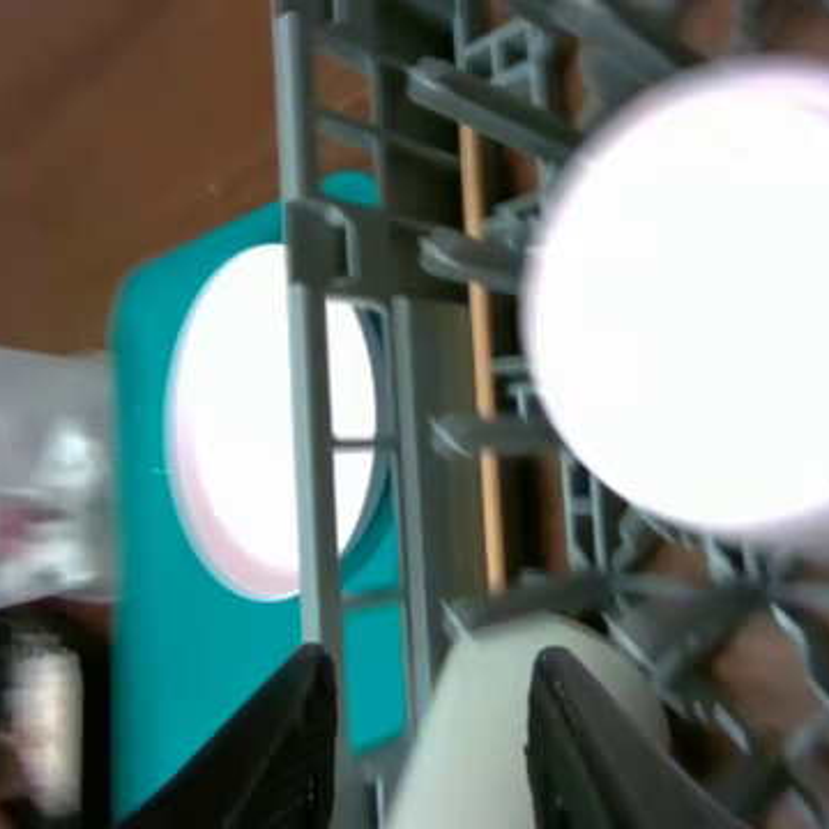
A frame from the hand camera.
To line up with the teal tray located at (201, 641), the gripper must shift left.
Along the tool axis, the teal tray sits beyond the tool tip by 296 mm.
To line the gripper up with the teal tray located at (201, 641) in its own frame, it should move 146 mm left and 257 mm down.
